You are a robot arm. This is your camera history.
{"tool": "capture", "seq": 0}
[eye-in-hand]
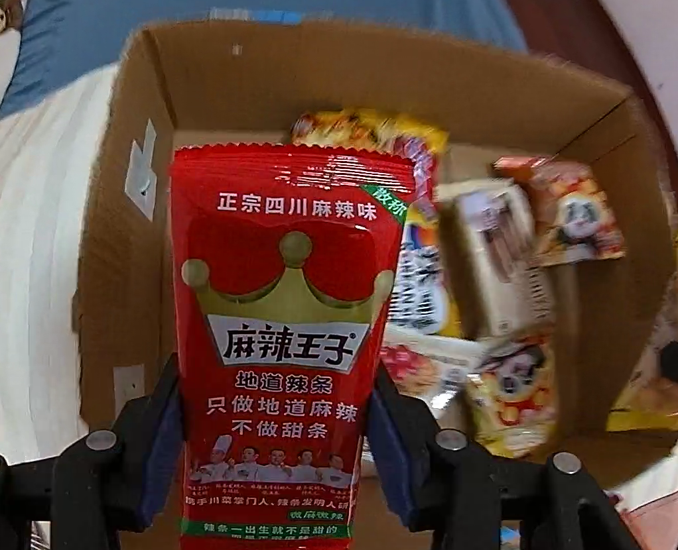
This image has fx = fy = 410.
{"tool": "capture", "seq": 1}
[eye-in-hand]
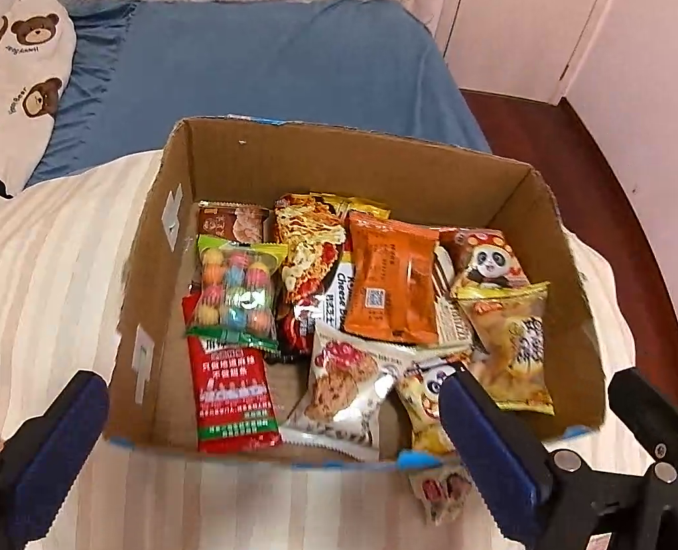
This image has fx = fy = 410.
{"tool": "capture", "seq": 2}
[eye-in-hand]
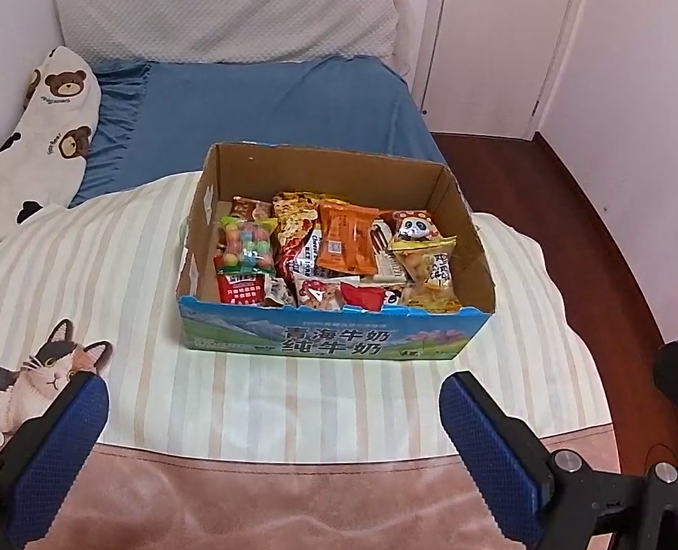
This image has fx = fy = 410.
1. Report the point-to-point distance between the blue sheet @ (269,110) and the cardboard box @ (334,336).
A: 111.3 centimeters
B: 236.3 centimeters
A
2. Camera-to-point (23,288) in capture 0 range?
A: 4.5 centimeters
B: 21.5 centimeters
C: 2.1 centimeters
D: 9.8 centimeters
B
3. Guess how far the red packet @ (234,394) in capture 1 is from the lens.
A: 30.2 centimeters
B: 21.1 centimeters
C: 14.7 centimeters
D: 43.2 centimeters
A
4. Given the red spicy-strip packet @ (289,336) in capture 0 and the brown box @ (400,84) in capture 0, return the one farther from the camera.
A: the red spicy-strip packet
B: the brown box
B
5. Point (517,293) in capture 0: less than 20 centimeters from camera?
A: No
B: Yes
A
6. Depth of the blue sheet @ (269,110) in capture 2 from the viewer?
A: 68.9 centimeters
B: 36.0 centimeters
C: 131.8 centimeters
C
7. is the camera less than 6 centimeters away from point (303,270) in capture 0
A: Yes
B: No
B
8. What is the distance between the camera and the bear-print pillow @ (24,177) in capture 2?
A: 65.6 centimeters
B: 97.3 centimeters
B
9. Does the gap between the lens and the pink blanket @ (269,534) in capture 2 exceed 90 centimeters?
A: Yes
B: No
B
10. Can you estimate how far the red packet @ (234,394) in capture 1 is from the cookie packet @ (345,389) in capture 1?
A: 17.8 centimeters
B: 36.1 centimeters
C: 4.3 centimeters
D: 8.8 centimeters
D
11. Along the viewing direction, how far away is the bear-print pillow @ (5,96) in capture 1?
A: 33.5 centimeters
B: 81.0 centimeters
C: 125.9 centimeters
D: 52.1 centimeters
B
